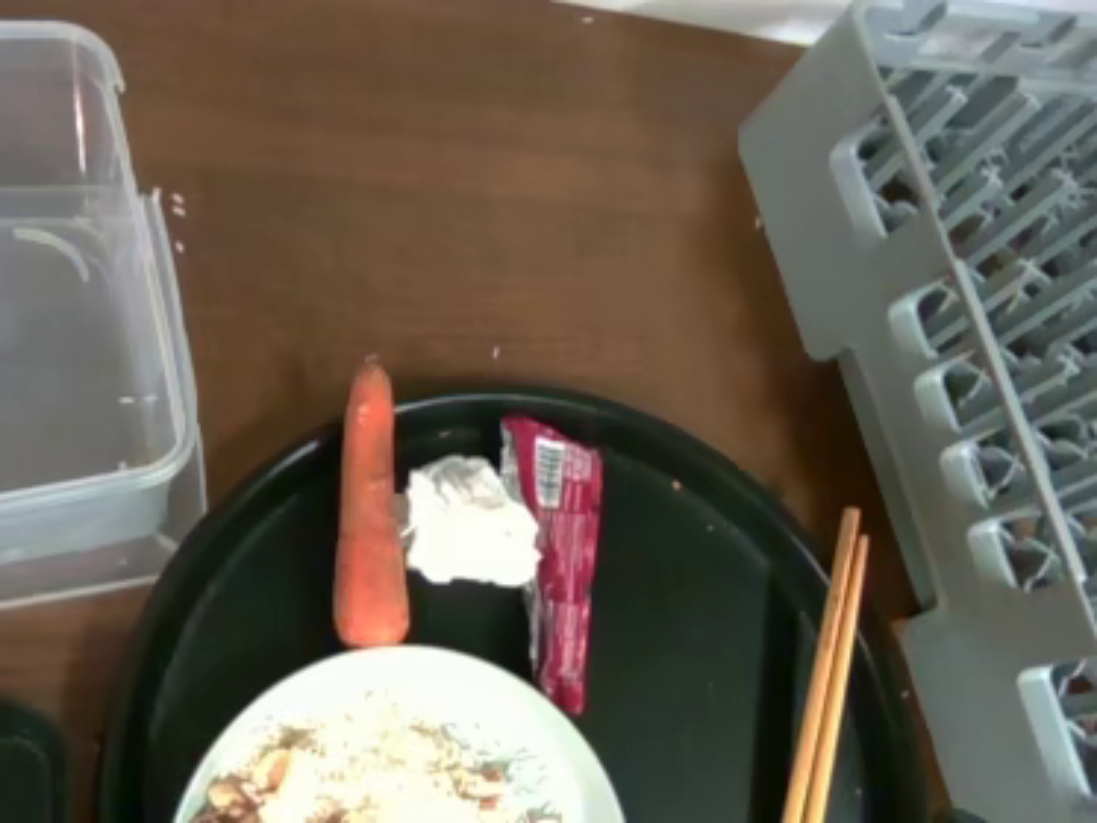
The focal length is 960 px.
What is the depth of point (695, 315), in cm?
52.8
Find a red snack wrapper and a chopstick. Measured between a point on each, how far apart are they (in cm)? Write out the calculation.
Red snack wrapper: at (551, 468), depth ≈ 45.2 cm
Chopstick: at (857, 571), depth ≈ 46.4 cm
Gap in the image plane ≈ 15.8 cm
Depth gap = 46.4 − 45.2 = 1.2 cm
Total distance = √(gap in the image plane² + depth gap²) = √(15.8² + 1.2²) = 15.8 cm
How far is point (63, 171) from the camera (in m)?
0.420
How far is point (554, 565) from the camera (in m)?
0.434
